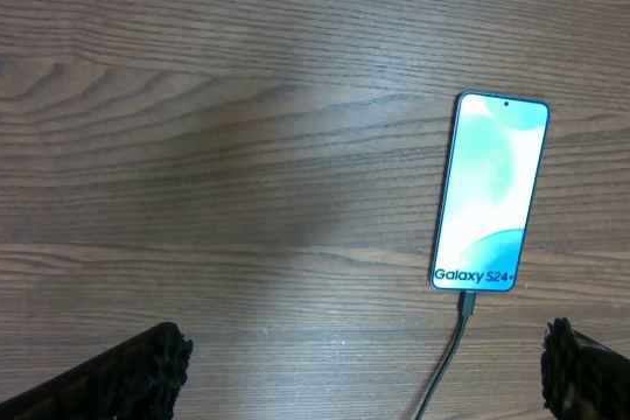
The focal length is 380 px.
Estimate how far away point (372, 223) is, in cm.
30.0
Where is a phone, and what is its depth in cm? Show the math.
Position in the image: (499, 130)
Edges: (474, 289), (504, 97)
Size in pixels = sqrt((504 - 474)^2 + (289 - 97)^2) = 194 px
Real size ≈ 15.6 cm
Distance from the camera = focal length * real size / size in pixels = 380 * 15.6 / 194 = 30.6 cm
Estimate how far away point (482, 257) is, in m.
0.313
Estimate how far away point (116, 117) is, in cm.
25.4
